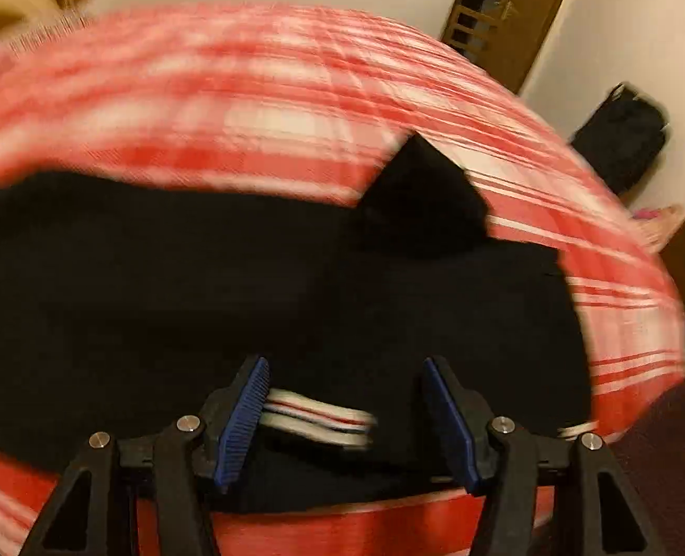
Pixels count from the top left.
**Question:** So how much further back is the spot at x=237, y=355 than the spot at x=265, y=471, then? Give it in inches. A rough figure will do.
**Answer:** roughly 1in

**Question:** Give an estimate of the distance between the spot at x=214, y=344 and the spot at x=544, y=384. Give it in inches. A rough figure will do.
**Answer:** roughly 6in

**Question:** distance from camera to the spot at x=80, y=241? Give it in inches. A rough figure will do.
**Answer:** roughly 5in

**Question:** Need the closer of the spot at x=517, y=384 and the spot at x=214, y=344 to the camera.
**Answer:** the spot at x=214, y=344

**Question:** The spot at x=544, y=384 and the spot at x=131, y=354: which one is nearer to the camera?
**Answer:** the spot at x=131, y=354

